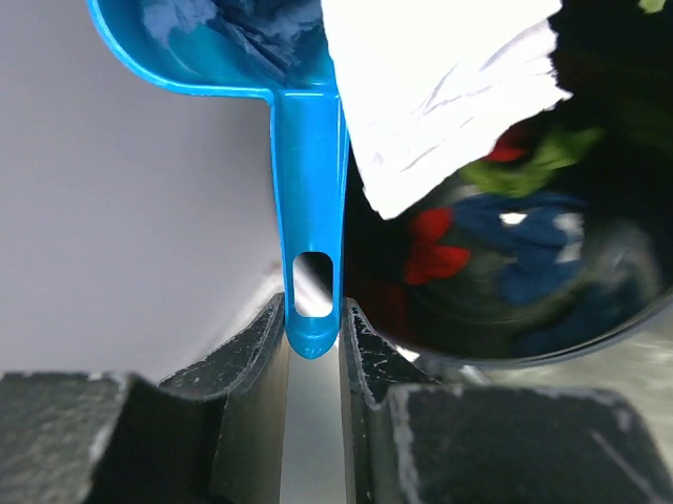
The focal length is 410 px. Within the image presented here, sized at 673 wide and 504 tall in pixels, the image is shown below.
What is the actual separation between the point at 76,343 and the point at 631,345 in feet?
1.623

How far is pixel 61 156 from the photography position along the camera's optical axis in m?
0.220

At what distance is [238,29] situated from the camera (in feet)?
0.319

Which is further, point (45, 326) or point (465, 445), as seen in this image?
point (45, 326)

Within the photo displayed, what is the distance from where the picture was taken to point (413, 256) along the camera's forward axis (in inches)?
16.06

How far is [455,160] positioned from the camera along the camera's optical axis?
0.094 meters

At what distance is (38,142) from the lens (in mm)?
206

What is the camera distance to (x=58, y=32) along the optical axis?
0.181 meters

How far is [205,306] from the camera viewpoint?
45.2 centimetres

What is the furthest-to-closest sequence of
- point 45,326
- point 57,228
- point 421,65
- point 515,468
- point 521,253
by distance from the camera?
point 521,253, point 45,326, point 57,228, point 421,65, point 515,468

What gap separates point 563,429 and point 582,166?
373mm

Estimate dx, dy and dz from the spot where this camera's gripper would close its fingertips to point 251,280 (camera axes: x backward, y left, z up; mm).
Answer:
(-342, 93, -14)

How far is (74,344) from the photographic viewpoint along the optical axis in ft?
1.089

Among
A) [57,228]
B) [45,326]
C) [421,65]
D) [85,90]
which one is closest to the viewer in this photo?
[421,65]

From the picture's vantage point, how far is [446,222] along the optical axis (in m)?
0.410

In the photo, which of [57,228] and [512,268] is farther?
[512,268]

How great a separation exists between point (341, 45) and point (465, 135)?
0.033 metres

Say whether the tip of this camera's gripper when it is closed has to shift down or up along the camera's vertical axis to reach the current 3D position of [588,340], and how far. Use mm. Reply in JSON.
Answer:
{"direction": "down", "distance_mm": 20}

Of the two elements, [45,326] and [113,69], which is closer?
[113,69]

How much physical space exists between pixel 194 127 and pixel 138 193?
58mm

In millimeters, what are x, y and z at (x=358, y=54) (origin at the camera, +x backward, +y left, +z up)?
(-82, -5, 40)

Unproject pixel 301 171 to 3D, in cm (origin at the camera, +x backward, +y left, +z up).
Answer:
(-10.6, 0.9, 2.1)

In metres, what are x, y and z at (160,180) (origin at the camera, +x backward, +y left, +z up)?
(-0.279, 0.119, 0.051)

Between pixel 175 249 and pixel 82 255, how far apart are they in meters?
0.077

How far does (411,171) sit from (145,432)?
7.7 cm

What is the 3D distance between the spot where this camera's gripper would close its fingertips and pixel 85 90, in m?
0.166

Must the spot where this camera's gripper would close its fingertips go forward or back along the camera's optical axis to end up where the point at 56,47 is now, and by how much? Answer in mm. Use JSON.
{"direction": "forward", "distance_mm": 35}
